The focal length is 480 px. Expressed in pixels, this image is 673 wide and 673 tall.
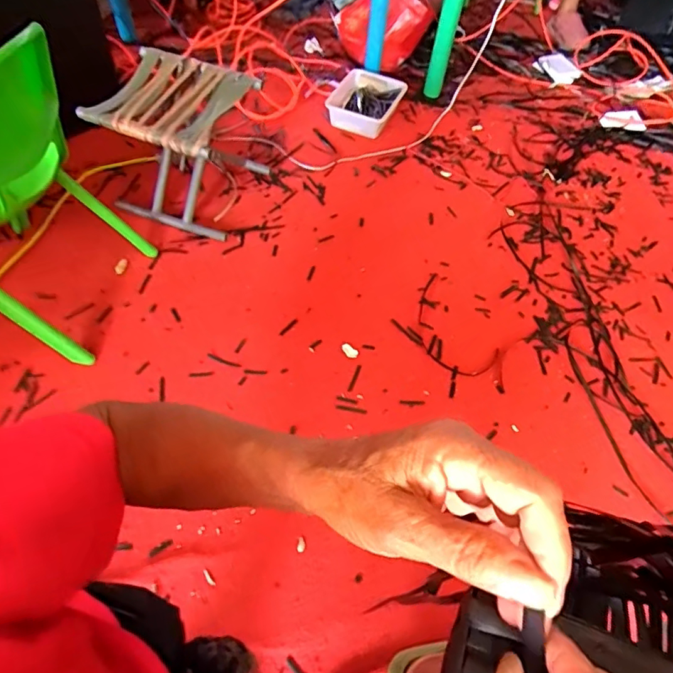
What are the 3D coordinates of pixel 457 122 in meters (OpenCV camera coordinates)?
(0.418, -0.742, 1.666)

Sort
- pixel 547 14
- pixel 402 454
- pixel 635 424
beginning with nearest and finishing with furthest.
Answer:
pixel 402 454 → pixel 635 424 → pixel 547 14

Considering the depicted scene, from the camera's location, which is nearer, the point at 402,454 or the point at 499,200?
the point at 402,454

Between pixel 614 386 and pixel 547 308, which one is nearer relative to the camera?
pixel 614 386

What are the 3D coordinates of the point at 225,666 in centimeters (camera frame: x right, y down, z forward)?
(-9.2, 27.2, 39.6)

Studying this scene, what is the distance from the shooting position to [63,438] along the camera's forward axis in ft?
0.934

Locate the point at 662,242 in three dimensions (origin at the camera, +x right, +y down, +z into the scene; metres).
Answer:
(0.943, -0.273, 1.392)

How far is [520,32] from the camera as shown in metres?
2.176

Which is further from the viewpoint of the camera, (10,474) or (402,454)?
(10,474)

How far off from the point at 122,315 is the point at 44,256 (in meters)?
0.297

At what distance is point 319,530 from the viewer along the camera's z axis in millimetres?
839

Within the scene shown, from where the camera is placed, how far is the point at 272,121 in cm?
165.3

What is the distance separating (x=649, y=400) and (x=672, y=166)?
100.6 cm

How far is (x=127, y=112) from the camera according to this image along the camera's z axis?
1.135 metres

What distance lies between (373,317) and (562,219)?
0.703 m

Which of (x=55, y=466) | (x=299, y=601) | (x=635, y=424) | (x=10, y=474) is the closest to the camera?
(x=10, y=474)

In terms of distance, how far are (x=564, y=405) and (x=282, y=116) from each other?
1.291 metres

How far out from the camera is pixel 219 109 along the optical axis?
115.3cm

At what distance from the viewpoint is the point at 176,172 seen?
4.398 feet

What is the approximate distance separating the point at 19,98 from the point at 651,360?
1.384m

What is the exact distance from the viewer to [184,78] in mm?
1170

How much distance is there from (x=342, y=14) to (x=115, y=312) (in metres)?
1.572

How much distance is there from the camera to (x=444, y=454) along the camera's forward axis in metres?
0.187
